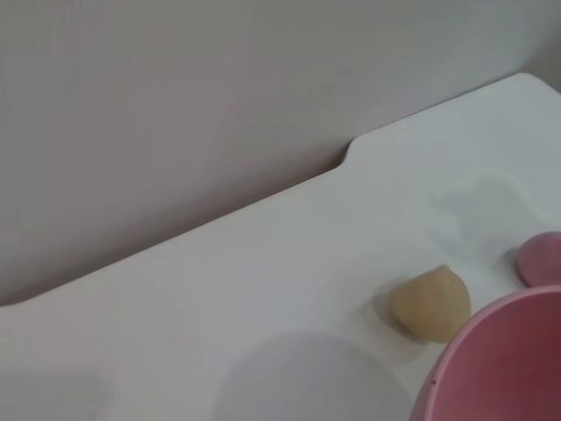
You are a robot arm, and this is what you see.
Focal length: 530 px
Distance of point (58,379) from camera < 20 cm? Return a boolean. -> False
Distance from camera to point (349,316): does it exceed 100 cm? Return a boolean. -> False
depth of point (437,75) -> 58.3 cm.
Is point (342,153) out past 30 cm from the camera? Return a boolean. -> True
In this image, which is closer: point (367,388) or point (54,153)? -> Point (54,153).
